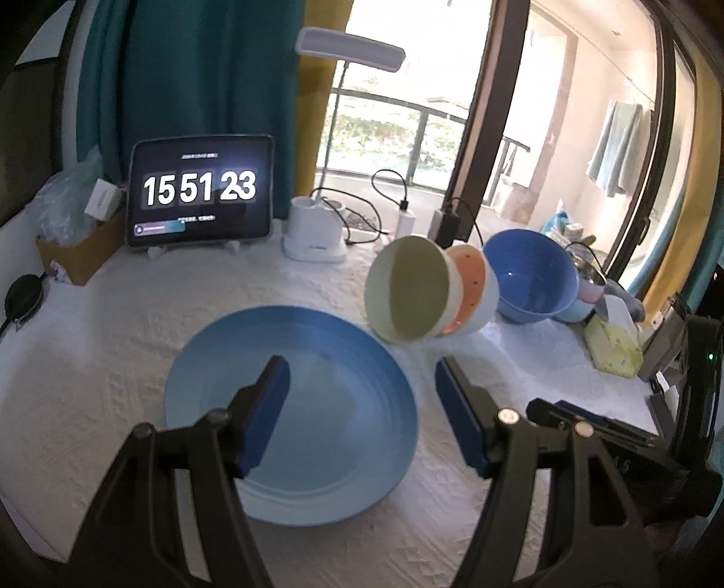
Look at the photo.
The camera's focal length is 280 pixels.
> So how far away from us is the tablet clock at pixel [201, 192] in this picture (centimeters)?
35.7 cm
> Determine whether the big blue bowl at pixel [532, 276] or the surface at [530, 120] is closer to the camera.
the big blue bowl at pixel [532, 276]
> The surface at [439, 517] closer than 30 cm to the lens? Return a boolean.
true
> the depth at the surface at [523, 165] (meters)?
1.880 m
